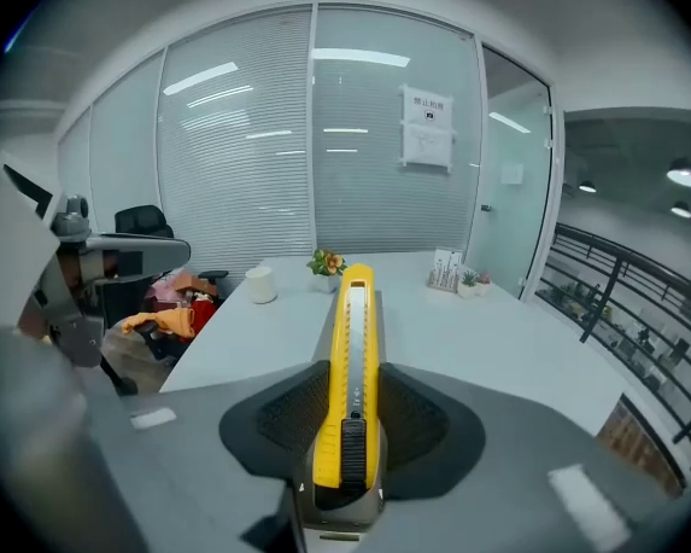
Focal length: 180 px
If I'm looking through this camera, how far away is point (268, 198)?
Depth: 95.7 cm.
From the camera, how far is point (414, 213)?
It's about 101.8 cm away.
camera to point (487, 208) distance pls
The camera is 110.9 cm from point (487, 208).
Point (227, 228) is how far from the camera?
Approximately 100.8 cm.
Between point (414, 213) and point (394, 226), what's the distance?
Approximately 14.3 cm.
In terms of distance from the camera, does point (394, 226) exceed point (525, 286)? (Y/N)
N
